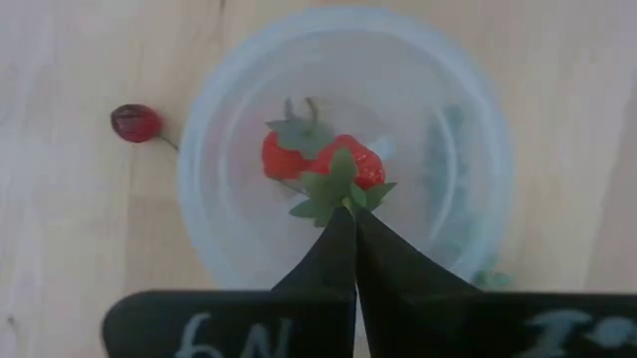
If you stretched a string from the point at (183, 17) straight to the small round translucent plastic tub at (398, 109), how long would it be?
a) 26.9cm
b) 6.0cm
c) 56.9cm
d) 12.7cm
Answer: d
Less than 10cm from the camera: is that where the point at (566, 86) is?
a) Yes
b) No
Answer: b
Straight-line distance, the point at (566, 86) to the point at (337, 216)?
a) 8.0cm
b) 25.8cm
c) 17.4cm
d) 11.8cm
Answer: c
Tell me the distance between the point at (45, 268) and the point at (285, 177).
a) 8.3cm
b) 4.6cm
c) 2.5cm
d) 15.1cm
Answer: d
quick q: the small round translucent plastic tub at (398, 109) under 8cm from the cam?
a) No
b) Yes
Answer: a
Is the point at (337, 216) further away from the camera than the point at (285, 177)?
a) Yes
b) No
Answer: b
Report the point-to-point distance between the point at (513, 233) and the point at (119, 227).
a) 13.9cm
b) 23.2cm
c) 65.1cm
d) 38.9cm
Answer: b
